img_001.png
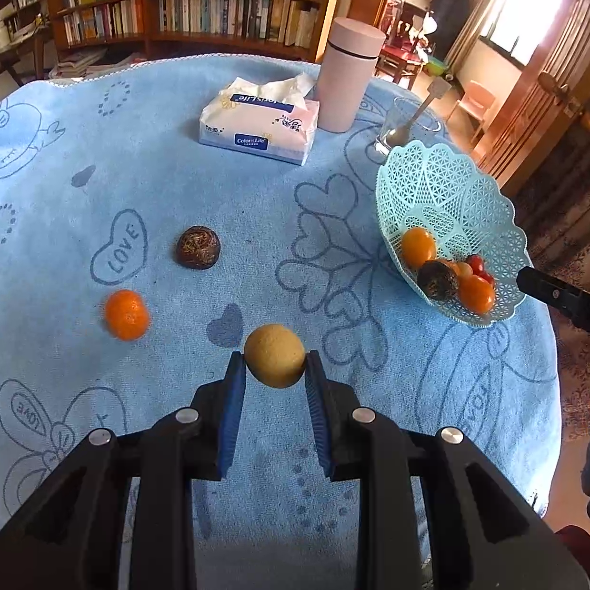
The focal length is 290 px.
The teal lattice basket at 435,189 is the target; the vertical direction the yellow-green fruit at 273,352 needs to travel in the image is up.
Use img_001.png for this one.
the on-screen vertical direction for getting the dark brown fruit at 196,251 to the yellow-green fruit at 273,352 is down
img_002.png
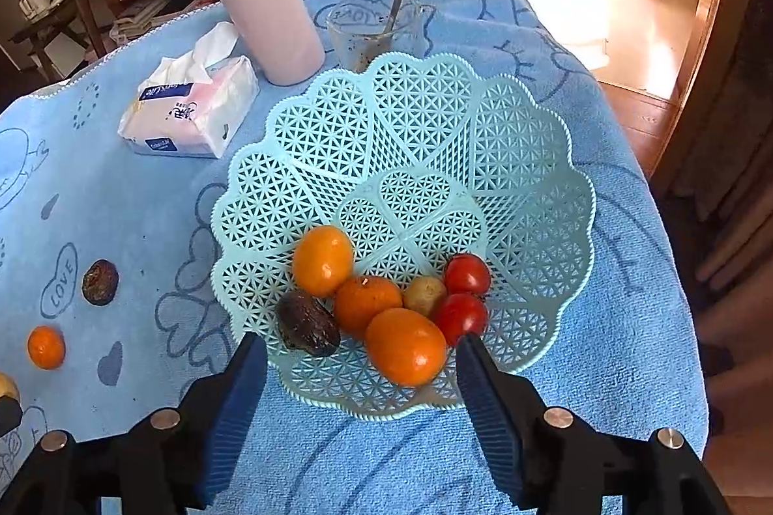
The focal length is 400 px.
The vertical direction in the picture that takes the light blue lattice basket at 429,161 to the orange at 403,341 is down.
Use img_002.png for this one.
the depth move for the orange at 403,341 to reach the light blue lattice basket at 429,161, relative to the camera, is farther
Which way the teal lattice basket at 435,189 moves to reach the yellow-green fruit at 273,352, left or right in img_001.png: left.
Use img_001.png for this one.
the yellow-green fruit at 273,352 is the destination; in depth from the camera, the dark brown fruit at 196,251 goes closer
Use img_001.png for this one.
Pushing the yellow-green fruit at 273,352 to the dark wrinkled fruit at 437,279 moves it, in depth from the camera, farther
